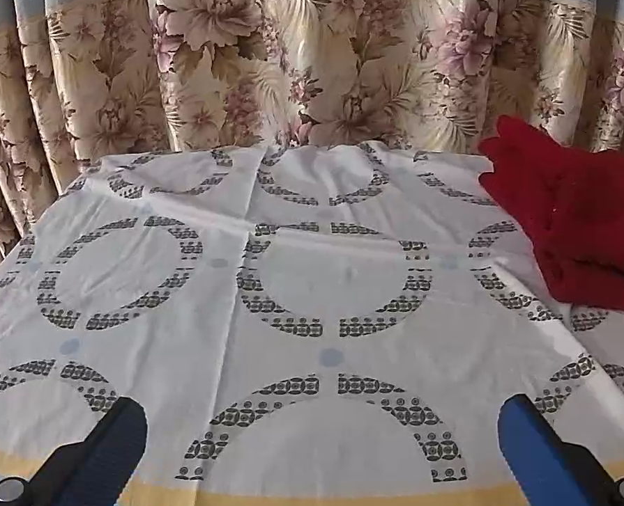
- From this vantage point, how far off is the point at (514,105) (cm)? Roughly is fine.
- The range from the camera to the point at (514,105) is 71 cm.
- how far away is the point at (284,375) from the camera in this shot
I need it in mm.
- The camera is separated from the point at (284,375) by 278 mm.
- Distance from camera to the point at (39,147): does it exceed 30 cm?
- Yes
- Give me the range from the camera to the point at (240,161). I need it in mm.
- The camera sees the point at (240,161) at a depth of 553 mm.
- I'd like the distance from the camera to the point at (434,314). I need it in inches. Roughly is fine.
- The point at (434,314) sits 13 in from the camera.
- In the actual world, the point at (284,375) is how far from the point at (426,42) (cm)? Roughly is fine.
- Measured point to point, the point at (284,375) and the point at (426,42) are 56 cm apart.
